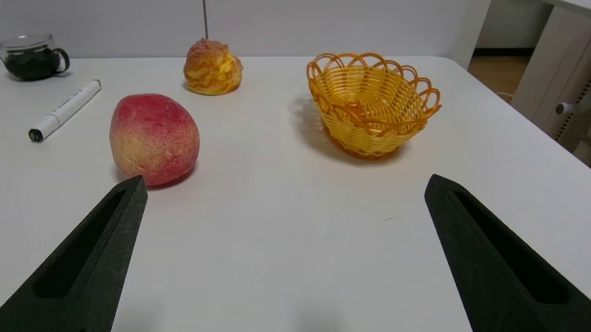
Teleop here, how wide is the peach located at (153,130) so I can set the jaws?
(A) 7.2 cm
(B) 12.2 cm
Answer: (A)
How much distance separates the camera from the basket?
(A) 41.1 cm
(B) 27.8 cm
Answer: (A)
From where the camera stands, is the pen or the peach located at (153,130) closer?
(A) the peach
(B) the pen
Answer: (A)
